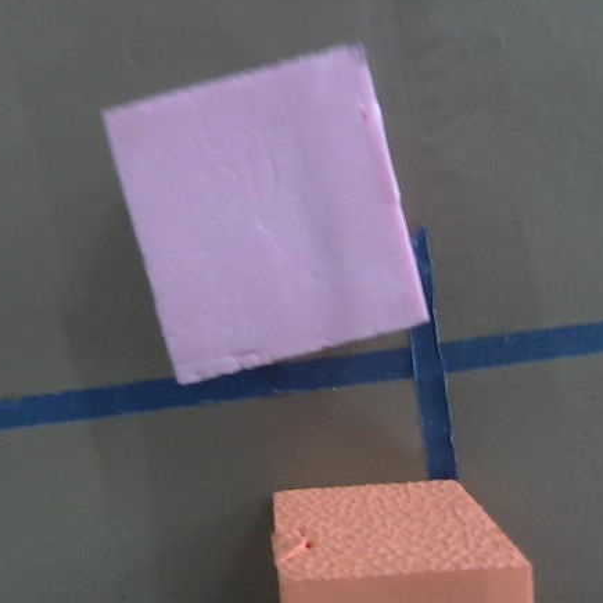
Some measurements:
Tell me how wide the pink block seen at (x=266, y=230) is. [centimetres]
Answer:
About 6.0 centimetres across.
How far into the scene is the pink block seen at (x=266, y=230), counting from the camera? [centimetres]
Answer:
Approximately 14.7 centimetres.
